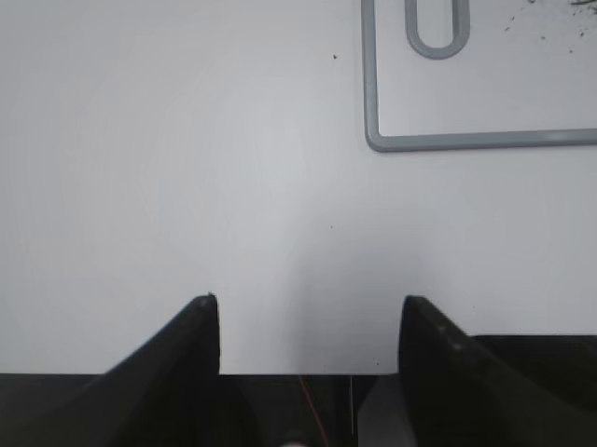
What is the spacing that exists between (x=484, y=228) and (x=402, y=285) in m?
0.063

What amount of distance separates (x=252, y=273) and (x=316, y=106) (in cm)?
11.9

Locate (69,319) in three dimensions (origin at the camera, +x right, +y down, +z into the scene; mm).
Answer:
(-154, 73, 307)

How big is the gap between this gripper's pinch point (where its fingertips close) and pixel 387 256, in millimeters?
184

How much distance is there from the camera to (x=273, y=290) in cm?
29.9

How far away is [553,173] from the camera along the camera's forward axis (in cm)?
29.3

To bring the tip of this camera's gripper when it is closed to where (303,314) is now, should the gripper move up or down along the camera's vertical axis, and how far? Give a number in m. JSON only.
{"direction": "down", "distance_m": 0.035}

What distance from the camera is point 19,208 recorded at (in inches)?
12.37

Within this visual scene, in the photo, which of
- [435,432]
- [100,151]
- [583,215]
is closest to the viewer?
[435,432]

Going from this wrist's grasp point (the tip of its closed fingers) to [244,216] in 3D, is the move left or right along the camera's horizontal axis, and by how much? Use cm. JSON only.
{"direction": "left", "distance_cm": 4.0}

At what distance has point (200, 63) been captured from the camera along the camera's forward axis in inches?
12.31

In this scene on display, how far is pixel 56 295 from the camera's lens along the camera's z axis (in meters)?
0.309

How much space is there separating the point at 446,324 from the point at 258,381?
0.222 m

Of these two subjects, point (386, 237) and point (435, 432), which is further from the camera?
point (386, 237)

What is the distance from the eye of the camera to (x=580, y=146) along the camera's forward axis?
0.293 metres

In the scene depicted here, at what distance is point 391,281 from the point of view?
29.5cm

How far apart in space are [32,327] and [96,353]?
48mm

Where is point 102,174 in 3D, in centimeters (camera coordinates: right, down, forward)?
(-13.5, -2.4, 31.2)

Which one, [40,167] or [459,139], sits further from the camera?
[40,167]

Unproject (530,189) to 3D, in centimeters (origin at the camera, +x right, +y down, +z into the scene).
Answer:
(14.6, -1.3, 29.3)

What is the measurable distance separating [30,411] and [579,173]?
38.7cm

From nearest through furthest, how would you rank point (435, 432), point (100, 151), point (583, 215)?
point (435, 432), point (583, 215), point (100, 151)

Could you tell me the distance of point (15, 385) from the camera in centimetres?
30.7

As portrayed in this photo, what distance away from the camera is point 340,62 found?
306 mm

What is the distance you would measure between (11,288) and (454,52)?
332 mm

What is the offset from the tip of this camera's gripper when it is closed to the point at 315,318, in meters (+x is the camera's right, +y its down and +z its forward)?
(0.007, 0.038, 0.176)
